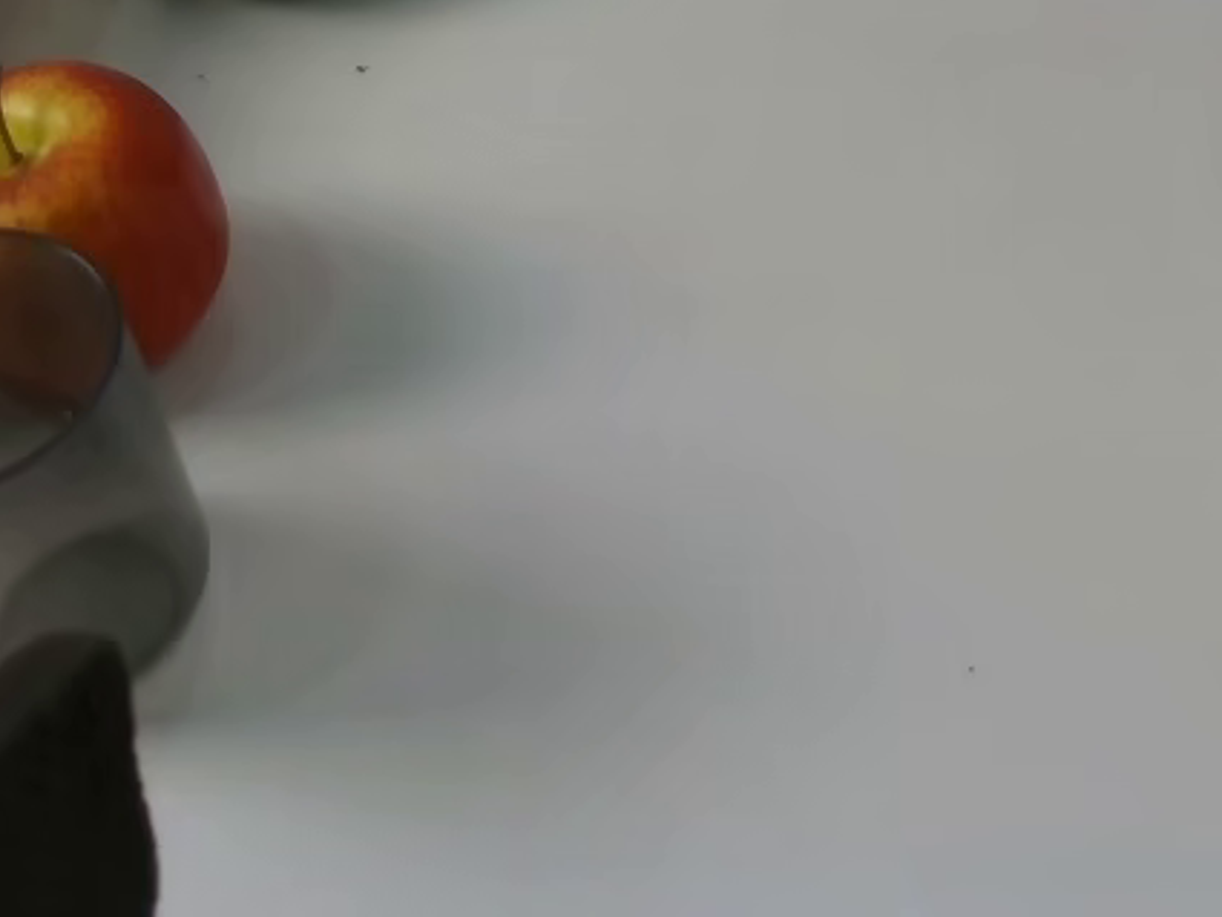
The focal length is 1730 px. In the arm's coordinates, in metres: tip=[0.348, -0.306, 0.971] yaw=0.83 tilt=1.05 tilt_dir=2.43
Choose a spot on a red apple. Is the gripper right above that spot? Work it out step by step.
Red apple: pixel (79, 156)
Spot straight below the gripper: below the image
Offset right in the image ≈ -0.165 m
Offset up in the image ≈ 0.223 m
Image right, in the arm's axes = (cos(yaw), sin(yaw)) = (cos(0.83), sin(0.83)) = (0.675, 0.738)
Image up, in the arm's axes = (-sin(yaw), cos(yaw)) = (-0.738, 0.675)
Move = offset right × image right + offset up × image up = -0.165 × (0.675, 0.738) + 0.223 × (-0.738, 0.675) = (-0.276, 0.029) m
New position = tip + move = (0.348, -0.306) + (-0.276, 0.029) = (0.072, -0.277) m
Distance to move = √((-0.276)² + 0.029²) = 0.278 m
Lined up (within 0.02 m)? 0.278 ≥ 0.02, so no
